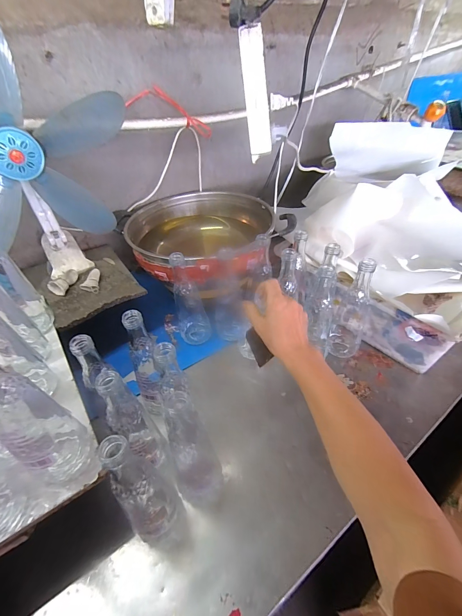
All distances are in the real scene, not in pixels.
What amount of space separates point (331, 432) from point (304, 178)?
2.591ft

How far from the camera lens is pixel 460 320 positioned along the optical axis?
0.516m

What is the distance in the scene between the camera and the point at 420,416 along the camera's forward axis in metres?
0.500

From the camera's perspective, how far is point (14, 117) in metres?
0.453

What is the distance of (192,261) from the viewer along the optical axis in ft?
1.851

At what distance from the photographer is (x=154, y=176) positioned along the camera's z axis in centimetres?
73.1

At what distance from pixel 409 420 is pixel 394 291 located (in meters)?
0.235

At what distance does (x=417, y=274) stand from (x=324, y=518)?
1.531ft

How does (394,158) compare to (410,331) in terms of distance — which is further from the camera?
(394,158)

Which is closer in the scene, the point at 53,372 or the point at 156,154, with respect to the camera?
the point at 53,372

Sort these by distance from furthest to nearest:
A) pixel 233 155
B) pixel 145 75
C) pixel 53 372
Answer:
pixel 233 155 > pixel 145 75 > pixel 53 372

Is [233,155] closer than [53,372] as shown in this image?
No

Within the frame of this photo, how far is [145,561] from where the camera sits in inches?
14.71

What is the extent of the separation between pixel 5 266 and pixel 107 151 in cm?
34.2

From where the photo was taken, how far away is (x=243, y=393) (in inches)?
21.75

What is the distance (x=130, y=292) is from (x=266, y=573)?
49.5 cm

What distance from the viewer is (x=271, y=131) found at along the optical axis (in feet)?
1.583

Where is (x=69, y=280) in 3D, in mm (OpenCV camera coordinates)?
(-323, -55, 582)

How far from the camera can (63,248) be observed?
0.623m

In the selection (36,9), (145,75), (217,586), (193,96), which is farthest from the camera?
(193,96)

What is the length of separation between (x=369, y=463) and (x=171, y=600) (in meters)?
0.286

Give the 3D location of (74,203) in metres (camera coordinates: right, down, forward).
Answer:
(-0.305, -0.204, 0.567)

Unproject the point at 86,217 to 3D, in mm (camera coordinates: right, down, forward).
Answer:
(-294, -184, 591)
